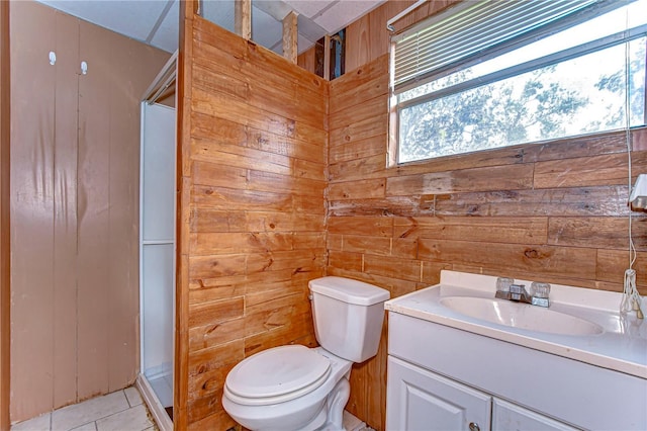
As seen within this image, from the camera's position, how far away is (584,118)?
1048 mm

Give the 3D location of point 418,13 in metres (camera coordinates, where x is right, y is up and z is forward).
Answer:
(0.49, 1.05, 1.51)

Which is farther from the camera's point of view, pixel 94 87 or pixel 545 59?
pixel 94 87

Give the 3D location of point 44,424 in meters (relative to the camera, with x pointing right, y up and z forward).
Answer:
(-1.50, -1.12, 1.55)

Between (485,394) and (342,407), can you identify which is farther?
(342,407)

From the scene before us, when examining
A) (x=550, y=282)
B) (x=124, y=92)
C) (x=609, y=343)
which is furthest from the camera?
(x=124, y=92)

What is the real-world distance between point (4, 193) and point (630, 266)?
91.6 inches

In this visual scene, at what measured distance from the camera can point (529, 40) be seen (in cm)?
117

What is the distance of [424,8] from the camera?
149 cm

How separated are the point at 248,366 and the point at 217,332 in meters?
0.22

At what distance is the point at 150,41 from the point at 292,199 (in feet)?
4.89

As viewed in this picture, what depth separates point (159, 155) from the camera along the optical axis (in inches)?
80.0

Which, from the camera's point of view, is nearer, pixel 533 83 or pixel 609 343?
pixel 609 343

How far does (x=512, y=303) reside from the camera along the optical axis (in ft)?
3.52

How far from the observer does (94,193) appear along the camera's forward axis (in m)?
1.79

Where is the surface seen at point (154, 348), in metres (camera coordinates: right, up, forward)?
(-1.18, -0.92, 2.00)

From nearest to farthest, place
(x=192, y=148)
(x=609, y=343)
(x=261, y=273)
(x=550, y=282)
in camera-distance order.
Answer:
(x=609, y=343) < (x=550, y=282) < (x=192, y=148) < (x=261, y=273)

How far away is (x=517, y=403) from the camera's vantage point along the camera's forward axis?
77cm

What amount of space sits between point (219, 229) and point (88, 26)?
158 cm

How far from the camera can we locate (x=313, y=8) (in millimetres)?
1687

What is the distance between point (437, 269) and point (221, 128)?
4.08 feet

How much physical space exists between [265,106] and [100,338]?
1.76 metres

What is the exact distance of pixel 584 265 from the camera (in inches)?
40.5
